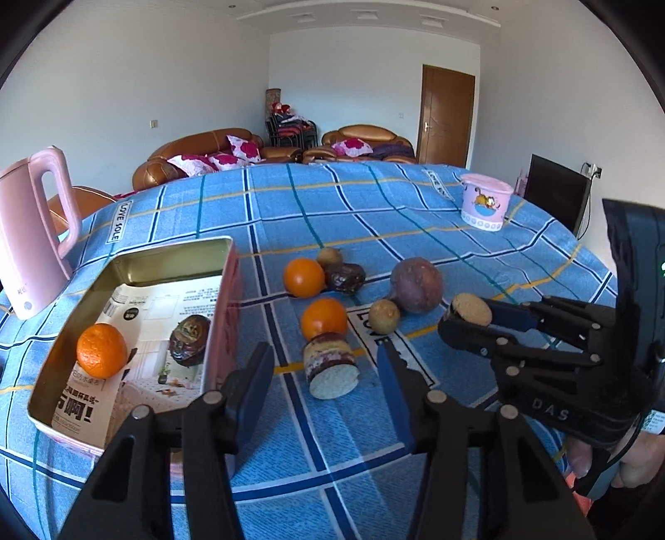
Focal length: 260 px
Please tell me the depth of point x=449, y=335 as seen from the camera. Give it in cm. The camera is 15 centimetres from point x=449, y=335.
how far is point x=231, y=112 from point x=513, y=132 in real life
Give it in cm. Close to 381 centimetres.
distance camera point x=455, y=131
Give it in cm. That's 319 centimetres.
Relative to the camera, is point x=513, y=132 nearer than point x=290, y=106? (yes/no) yes
